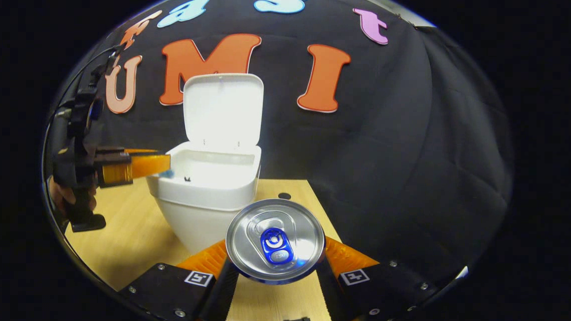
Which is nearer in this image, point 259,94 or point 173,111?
point 259,94

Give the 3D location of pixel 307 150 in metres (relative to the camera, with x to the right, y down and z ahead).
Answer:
(0.086, -0.044, 0.621)

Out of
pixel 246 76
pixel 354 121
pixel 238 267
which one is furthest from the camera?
pixel 354 121

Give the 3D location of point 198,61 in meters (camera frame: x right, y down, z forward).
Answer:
(-0.258, -0.356, 0.345)

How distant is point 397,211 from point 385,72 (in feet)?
2.082

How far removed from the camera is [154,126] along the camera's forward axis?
45.0 cm

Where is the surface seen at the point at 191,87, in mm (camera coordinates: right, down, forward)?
(-197, -181, 265)

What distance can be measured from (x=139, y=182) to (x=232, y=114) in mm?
634

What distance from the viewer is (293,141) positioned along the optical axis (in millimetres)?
587

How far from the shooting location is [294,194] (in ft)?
2.088

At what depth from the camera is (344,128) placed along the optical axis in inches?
21.95

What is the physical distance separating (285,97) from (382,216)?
26.96 inches

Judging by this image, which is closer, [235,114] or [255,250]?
[255,250]

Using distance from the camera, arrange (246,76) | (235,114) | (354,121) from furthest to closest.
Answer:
1. (354,121)
2. (235,114)
3. (246,76)

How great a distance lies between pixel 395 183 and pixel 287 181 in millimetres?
476

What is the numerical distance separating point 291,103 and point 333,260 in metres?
0.498

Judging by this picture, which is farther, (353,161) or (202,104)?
(353,161)

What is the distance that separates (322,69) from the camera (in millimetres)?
414

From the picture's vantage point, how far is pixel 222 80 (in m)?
0.266

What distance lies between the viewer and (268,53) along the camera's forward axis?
0.373 meters

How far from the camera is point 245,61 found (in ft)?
1.241

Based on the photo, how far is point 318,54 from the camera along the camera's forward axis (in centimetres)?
37.6

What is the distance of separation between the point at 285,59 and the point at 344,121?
1.031ft
